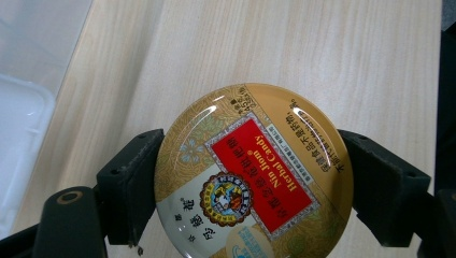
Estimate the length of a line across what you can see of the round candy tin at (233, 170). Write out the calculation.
Physical span ≈ 6.7 cm
Edge pixels: (156, 170), (351, 170)
Span in the image = 351 − 156 = 195 px
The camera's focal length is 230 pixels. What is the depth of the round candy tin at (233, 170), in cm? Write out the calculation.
Distance from the camera = focal length × physical span ÷ span in the image = 230 × 6.7 ÷ 195 = 7.9 cm
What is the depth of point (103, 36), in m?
0.152
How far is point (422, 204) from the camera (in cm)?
6.5
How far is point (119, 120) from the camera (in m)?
0.143
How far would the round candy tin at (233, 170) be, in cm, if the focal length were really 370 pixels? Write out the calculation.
Distance from the camera = focal length × physical span ÷ span in the image = 370 × 6.7 ÷ 195 = 12.7 cm
